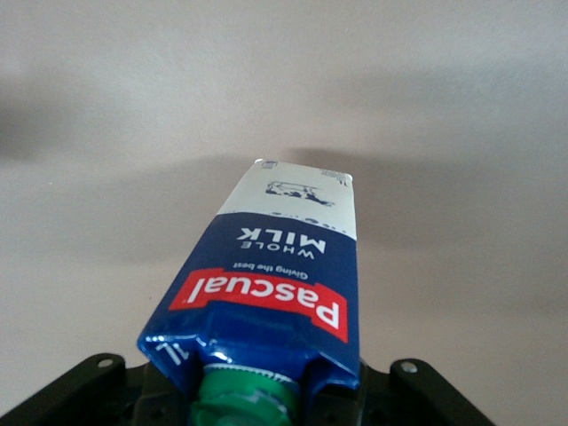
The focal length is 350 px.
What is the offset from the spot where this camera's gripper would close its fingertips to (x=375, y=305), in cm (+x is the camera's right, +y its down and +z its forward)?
(11.0, 3.7, 22.0)

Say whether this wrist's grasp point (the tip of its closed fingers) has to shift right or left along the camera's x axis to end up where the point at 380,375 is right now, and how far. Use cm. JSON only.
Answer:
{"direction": "right", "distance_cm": 4.1}

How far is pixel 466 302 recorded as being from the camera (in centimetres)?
38.0

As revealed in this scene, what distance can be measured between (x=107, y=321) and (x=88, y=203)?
0.480ft

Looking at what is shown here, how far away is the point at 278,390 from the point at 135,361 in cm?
40.2

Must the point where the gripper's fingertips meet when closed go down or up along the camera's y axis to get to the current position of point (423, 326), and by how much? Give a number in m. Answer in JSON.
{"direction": "down", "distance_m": 0.063}

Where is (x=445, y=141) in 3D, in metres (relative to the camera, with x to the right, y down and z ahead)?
(0.149, -0.071, 0.321)

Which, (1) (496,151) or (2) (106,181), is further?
(2) (106,181)

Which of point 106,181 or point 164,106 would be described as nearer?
point 164,106

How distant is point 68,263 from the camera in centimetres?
37.7

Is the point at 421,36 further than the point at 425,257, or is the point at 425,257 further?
the point at 425,257

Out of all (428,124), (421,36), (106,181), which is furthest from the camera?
(106,181)

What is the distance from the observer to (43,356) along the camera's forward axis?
42.3cm

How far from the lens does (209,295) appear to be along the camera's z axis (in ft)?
0.327

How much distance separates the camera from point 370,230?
35.4 centimetres

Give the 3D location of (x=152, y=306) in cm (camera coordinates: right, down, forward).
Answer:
(-15.5, 10.3, 39.4)

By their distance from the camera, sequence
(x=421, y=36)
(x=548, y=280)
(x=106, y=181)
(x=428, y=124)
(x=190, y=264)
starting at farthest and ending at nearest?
1. (x=548, y=280)
2. (x=106, y=181)
3. (x=428, y=124)
4. (x=421, y=36)
5. (x=190, y=264)

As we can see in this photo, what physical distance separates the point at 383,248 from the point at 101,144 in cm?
30.1

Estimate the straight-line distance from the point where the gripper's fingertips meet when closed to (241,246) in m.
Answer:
0.068

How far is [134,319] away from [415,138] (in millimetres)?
365

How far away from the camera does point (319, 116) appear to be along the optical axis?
0.316 m

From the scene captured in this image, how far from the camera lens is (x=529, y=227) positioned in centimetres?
34.8

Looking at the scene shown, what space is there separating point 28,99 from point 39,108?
1.1 cm

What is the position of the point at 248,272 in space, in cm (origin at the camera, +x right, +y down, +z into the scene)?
(-1.2, 1.7, 10.8)

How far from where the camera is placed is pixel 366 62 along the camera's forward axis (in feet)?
0.982

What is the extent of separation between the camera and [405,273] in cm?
37.0

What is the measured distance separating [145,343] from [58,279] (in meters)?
0.371
